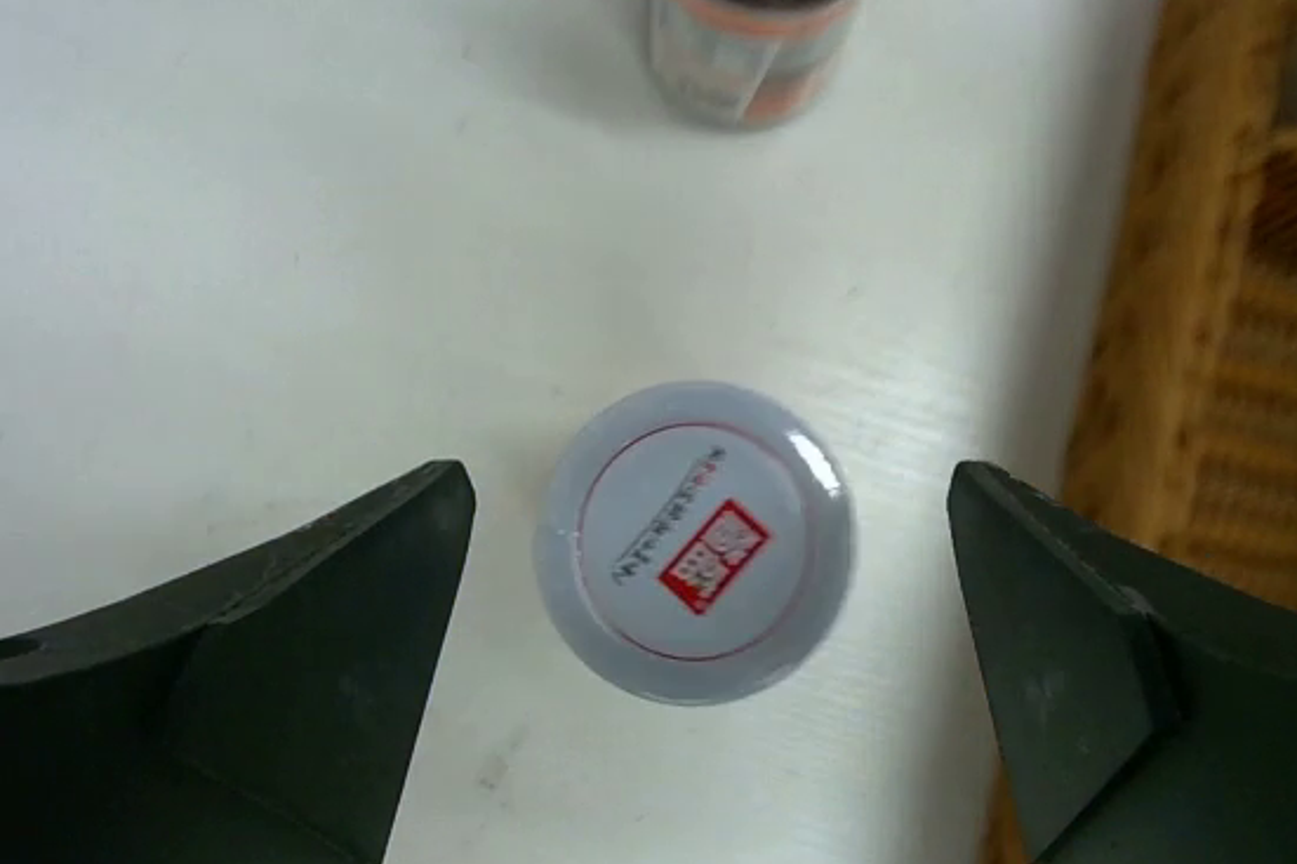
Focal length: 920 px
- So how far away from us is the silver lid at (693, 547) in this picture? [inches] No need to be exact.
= 7
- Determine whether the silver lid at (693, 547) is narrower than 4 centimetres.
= No
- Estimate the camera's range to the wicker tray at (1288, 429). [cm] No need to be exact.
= 28
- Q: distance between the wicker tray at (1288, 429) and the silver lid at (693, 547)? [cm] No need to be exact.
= 21
